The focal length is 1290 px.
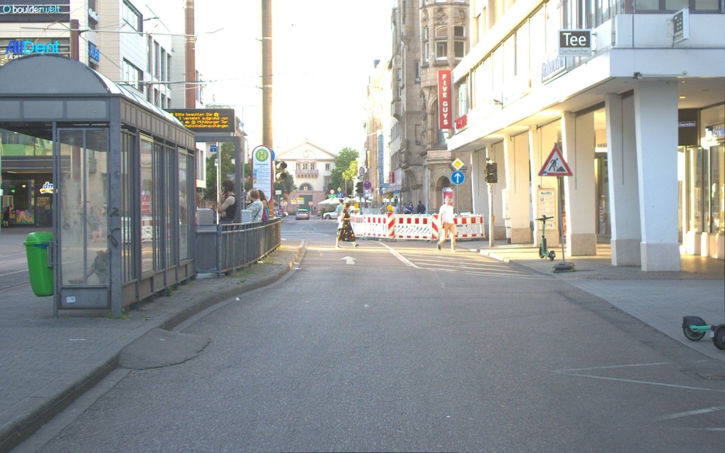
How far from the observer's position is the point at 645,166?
31.6 metres

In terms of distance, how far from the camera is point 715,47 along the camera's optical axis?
1088 inches

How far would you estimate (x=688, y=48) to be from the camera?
27.6 m

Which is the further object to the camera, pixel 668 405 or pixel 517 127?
pixel 517 127

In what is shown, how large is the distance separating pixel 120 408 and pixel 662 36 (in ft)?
68.2

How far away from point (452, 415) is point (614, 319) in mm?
8712

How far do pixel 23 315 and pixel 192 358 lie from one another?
3666 mm

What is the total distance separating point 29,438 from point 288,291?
14148 millimetres

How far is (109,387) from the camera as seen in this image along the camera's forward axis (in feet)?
34.8

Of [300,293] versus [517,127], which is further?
[517,127]

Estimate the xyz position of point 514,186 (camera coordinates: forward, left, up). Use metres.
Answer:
(55.49, -6.64, 1.52)

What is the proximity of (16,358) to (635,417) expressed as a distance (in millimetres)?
5263

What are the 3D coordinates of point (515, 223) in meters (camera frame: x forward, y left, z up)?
(55.49, -6.65, -0.08)

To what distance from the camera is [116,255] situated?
59.5ft

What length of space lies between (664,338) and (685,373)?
129 inches

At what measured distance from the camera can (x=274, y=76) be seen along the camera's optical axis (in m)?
46.6

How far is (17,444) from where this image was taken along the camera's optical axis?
780 cm

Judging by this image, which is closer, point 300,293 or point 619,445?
point 619,445

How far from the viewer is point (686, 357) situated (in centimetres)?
1371

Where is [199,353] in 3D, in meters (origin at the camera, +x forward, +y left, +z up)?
(12.81, 1.59, -1.30)

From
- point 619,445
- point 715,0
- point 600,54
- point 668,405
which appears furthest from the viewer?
point 600,54

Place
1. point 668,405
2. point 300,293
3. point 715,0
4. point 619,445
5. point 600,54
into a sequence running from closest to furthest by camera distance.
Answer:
1. point 619,445
2. point 668,405
3. point 300,293
4. point 715,0
5. point 600,54

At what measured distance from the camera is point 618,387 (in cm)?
1118
